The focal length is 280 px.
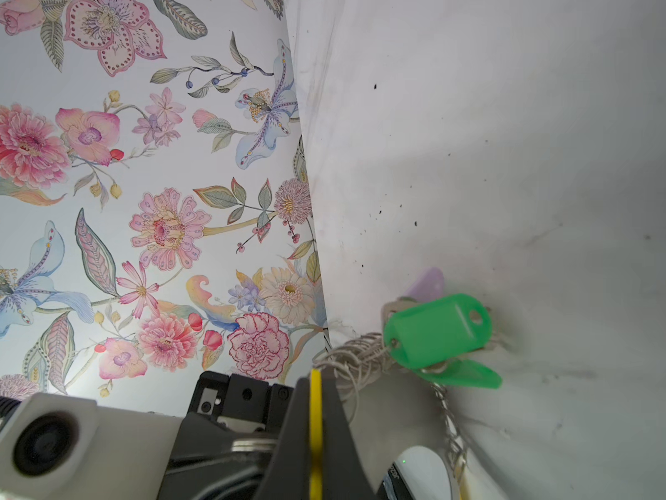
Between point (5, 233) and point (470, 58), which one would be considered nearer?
point (470, 58)

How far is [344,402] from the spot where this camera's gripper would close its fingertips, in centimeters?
4.9

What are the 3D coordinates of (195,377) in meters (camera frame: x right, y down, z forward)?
(-0.297, 0.255, 0.592)

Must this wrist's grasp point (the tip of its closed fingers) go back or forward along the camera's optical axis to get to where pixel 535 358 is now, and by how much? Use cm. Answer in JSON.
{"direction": "forward", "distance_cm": 4.1}

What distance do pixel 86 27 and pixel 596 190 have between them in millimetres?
693

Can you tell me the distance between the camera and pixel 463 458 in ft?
0.69

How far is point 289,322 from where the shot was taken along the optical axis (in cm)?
63.3

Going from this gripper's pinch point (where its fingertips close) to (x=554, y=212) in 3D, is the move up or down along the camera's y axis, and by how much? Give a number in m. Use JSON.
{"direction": "up", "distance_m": 0.060}

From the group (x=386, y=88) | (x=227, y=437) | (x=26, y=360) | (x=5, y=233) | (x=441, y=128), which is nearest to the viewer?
(x=227, y=437)

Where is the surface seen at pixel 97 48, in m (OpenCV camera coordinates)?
(-0.409, -0.326, 0.438)

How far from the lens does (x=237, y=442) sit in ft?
0.37

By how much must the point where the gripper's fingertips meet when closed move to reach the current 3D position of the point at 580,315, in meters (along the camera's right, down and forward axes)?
(0.101, -0.023, 0.018)

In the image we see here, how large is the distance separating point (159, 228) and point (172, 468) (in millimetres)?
486

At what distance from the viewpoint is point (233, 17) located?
49.2 centimetres

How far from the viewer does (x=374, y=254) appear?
292 millimetres

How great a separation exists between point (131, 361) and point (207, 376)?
0.51m

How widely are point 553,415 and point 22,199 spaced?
0.73 metres

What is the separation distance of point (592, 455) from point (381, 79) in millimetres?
228

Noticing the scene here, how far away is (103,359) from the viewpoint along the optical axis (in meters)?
0.53

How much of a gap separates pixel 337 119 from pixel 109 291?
52.5 cm

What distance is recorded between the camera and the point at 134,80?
46.3 centimetres

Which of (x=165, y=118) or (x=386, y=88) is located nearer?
(x=386, y=88)

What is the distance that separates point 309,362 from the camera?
0.66 m

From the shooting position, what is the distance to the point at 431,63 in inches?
6.32

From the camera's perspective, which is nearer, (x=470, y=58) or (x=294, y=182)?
(x=470, y=58)

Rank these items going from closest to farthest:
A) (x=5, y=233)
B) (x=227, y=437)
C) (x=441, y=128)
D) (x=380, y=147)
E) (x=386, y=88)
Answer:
(x=227, y=437) → (x=441, y=128) → (x=386, y=88) → (x=380, y=147) → (x=5, y=233)

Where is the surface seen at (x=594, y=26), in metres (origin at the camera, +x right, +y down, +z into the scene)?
(0.082, -0.066, 0.091)
